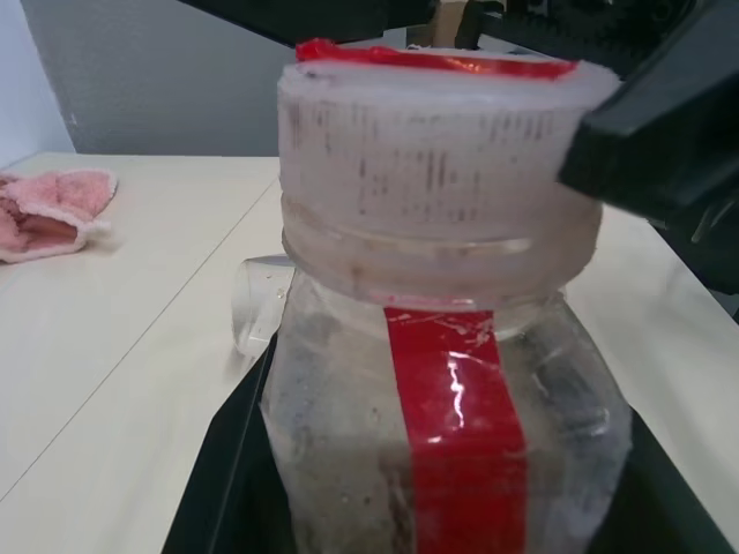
quick q: the surface at column 271, row 438 farther from cam than the surface at column 652, row 275? Reply YES or NO.

NO

how far away is the surface at column 277, row 488 from the camera in this shot
[centimetres]

6

The surface at column 163, row 465 closer than the surface at column 641, row 366? Reply YES or NO.

YES

what depth is the surface at column 647, row 388 at
[centimetres]

26

Tell me the distance from the camera to the surface at column 34, row 412. [centimetres]

27

